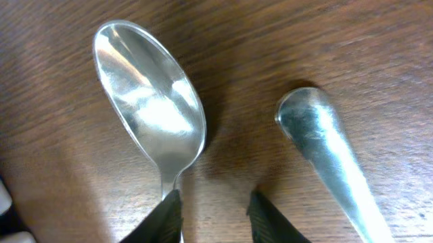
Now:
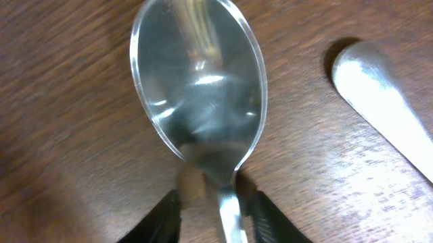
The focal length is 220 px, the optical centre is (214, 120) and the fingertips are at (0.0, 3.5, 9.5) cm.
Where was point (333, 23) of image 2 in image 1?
[287, 62]
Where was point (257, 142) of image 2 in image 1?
[199, 154]
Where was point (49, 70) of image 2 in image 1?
[67, 56]
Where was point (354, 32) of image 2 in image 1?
[308, 75]
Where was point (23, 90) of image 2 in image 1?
[50, 68]
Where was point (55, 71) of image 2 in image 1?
[70, 58]
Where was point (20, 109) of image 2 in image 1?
[48, 81]
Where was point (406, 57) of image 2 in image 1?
[362, 111]
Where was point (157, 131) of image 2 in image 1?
[124, 124]
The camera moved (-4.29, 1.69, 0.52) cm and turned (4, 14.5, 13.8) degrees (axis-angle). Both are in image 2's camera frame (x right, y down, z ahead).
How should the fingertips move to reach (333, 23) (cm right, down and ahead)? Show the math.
Match in image 1: (287, 62)
Lens distortion: small
Without the rotation = (287, 62) rotated by (-4, -14.5, -13.8) degrees = (216, 72)
Shift in x = 216 - 333 = -117 px
Pixels from centre = 216 - 214 = 2 px
Depth = (focal length × move right - pixels from centre × move ahead) / shift = (220 × (-4.29) - 2 × 0.52) / (-117) = (-943.8 - 1.04) / (-117) = -944.84 / (-117) = 8.1 cm
Right of the camera = (x - centre x) × depth / focal length = (333 - 214) × 8.1 / 220 = 4.4 cm
Down from the camera = (y - centre y) × depth / focal length = (23 - 120) × 8.1 / 220 = -3.6 cm
From the fingertips = (right, down, depth) - fingertips = (4.4, -3.6, 8.1) - (0.0, 3.5, 9.5) = (4.4, -7.1, -1.4) cm
Is that point where the fingertips would close? no
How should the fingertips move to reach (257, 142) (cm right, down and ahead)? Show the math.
Match in image 1: (199, 154)
Lens distortion: small
Without the rotation = (199, 154) rotated by (-4, -14.5, -13.8) degrees = (152, 182)
Shift in x = 152 - 257 = -105 px
Pixels from centre = 152 - 214 = -62 px
Depth = (focal length × move right - pixels from centre × move ahead) / shift = (220 × (-4.29) - (-62) × 0.52) / (-105) = (-943.8 - (-32.24)) / (-105) = -911.56 / (-105) = 8.7 cm
Right of the camera = (x - centre x) × depth / focal length = (257 - 214) × 8.7 / 220 = 1.7 cm
Down from the camera = (y - centre y) × depth / focal length = (142 - 120) × 8.7 / 220 = 0.9 cm
From the fingertips = (right, down, depth) - fingertips = (1.7, 0.9, 8.7) - (0.0, 3.5, 9.5) = (1.7, -2.6, -0.8) cm
Is that point where the fingertips would close? no
